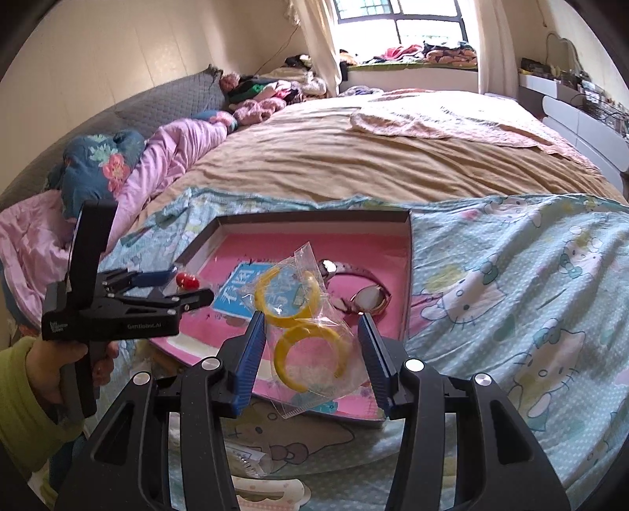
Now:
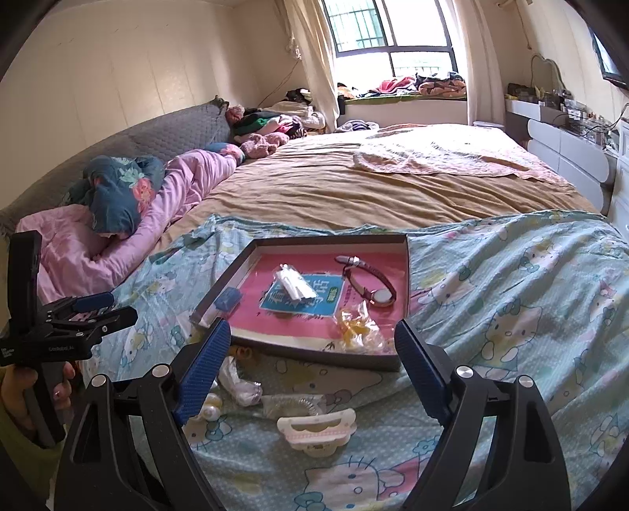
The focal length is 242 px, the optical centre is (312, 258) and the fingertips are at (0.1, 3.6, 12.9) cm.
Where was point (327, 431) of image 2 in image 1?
[265, 503]
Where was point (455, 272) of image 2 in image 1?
[477, 271]
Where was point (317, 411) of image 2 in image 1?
[257, 472]
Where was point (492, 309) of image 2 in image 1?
[526, 333]
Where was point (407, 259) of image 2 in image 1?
[410, 246]
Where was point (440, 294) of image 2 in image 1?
[455, 305]
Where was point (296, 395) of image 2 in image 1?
[232, 446]
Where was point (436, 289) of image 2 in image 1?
[450, 297]
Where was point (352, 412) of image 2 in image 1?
[301, 485]
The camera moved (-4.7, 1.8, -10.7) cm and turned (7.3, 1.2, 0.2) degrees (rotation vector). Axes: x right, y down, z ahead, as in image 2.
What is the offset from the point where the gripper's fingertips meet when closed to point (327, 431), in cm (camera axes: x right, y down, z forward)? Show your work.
Match in image 1: (265, 503)
Lens distortion: too large to triangulate
Estimated depth ≈ 18.1 cm
Right of the camera ≈ 1.4 cm
Down from the camera ≈ 15.9 cm
From the fingertips = (right, down, depth) − fingertips = (1.4, 15.9, 18.1) − (0.1, 3.6, 12.9) = (1.3, 12.3, 5.2) cm
If I closed now, would that point be between the fingertips? no
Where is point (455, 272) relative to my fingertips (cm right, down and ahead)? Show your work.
Match in image 1: (477, 271)
Lens distortion: large, but it mostly cancels out here
With the camera's turn undone = (477, 271) rotated by (-7.3, -1.2, -0.2) degrees = (472, 301)
Shift in y = 301 − 272 = 29 px
Pixels from centre = 301 − 258 = 43 px
Depth = (focal length × move down − pixels from centre × move ahead) ÷ shift = (242 × 1.8 − 43 × (-10.7)) ÷ 29 = (435.6 − (-460.1)) ÷ 29 = 895.7 ÷ 29 = 30.9 cm
Right of the camera ≈ 20.9 cm
Down from the camera ≈ 2.0 cm
From the fingertips = (right, down, depth) − fingertips = (20.9, 2.0, 30.9) − (0.1, 3.6, 12.9) = (20.8, -1.6, 18.0) cm
If I closed now, would that point be between the fingertips? no
